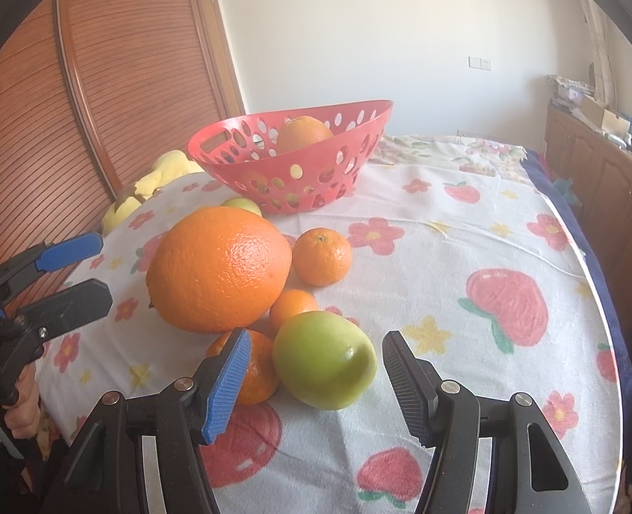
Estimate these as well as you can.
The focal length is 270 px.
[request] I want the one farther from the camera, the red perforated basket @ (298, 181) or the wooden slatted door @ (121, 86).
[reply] wooden slatted door
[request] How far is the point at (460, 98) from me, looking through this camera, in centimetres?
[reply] 148.1
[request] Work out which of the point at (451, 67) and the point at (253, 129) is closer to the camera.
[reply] point at (253, 129)
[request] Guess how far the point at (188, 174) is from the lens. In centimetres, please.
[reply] 49.9
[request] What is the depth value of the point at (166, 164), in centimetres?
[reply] 67.0
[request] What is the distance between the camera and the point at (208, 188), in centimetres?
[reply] 41.0
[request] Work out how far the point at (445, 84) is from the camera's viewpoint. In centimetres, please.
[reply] 145.4
